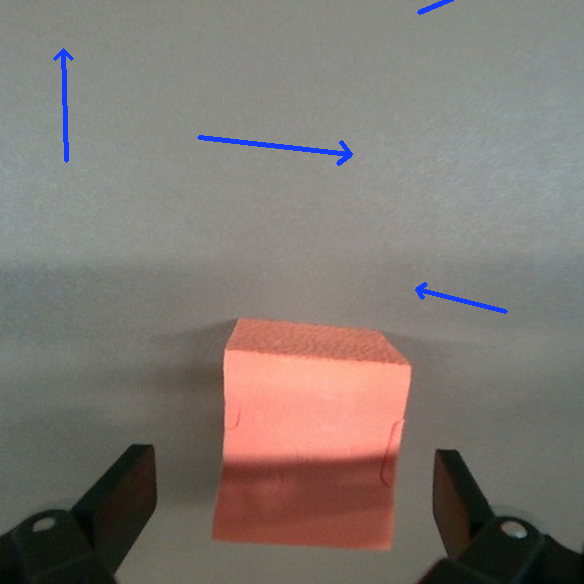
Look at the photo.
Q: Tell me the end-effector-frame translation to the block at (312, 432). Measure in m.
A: right by 0.007, then up by 0.024, then back by 0.023
